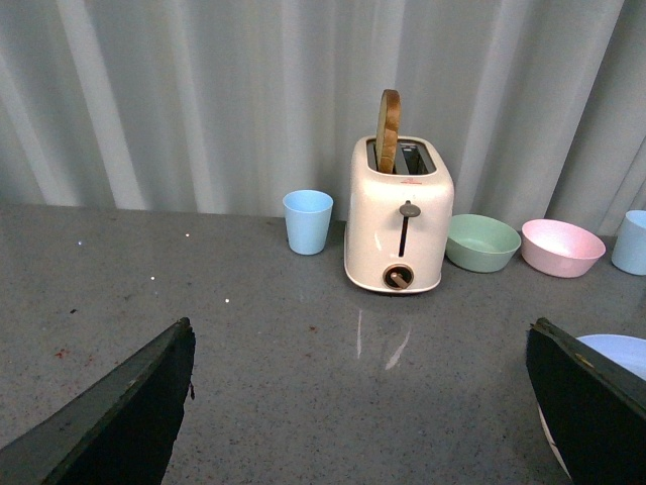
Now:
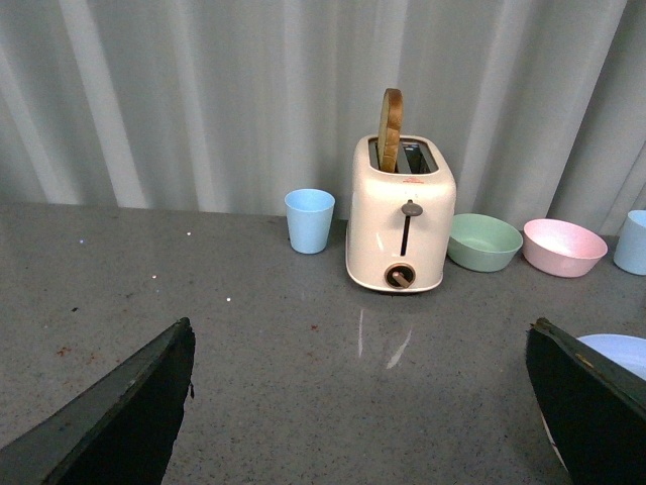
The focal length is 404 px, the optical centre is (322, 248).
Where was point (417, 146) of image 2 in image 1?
[415, 146]
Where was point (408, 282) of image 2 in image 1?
[406, 283]
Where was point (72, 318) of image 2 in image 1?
[70, 320]
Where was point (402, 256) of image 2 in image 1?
[400, 256]
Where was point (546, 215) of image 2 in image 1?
[544, 216]
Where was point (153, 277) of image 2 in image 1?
[152, 278]
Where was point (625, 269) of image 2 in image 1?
[623, 269]
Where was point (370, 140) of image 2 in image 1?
[369, 141]
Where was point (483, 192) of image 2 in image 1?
[482, 193]
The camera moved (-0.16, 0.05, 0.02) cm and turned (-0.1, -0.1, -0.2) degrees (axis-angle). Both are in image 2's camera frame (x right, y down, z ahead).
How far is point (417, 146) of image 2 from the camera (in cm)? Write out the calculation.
Match in image 1: (415, 146)
Lens distortion: small
With the camera's turn undone = (415, 146) rotated by (0.1, 0.1, 0.2) degrees = (416, 146)
Shift in x = 416 - 417 = -1 px, too small to triangulate
Depth by eye: about 64.1 cm
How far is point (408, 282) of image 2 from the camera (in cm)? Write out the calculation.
Match in image 1: (406, 283)
Lens distortion: small
With the camera's turn undone = (406, 283) rotated by (0.1, 0.1, 0.2) degrees = (407, 283)
Shift in x = 407 - 408 = -1 px, too small to triangulate
Depth by eye: about 53.2 cm
